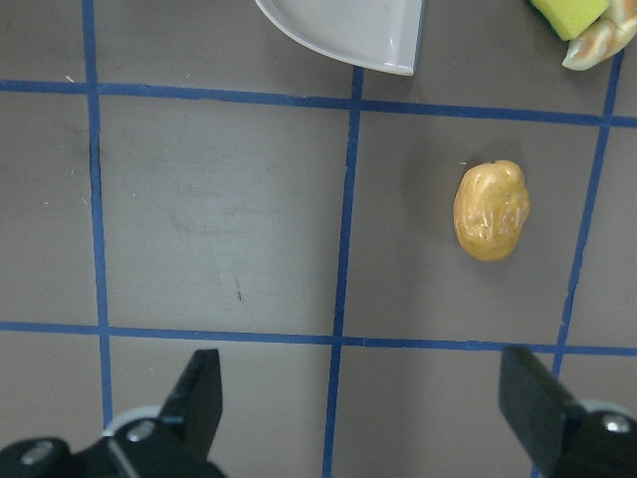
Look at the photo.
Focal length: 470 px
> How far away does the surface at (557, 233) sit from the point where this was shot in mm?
465
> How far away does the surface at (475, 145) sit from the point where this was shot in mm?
441
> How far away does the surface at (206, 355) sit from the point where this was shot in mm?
136
